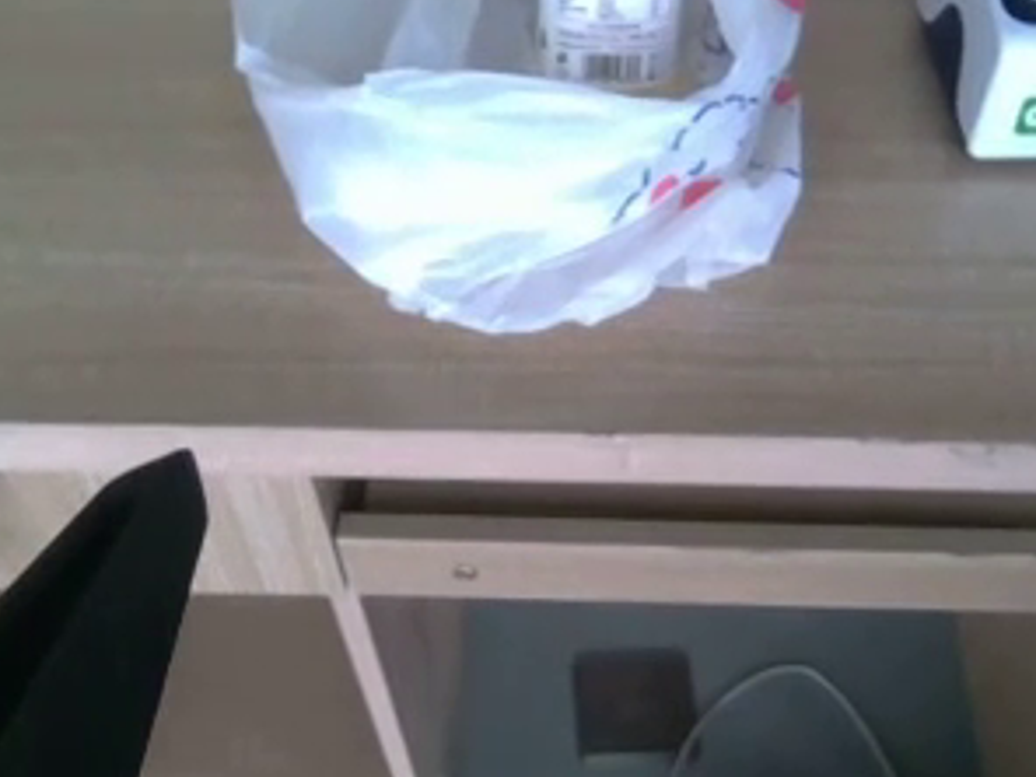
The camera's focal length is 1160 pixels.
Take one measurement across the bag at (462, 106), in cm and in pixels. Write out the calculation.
Physical size ≈ 21.1 cm
Edges: (257, 106), (799, 106)
Size in the image = 799 − 257 = 542 px
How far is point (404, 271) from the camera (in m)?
0.406
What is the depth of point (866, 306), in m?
0.444
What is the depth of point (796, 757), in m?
1.073
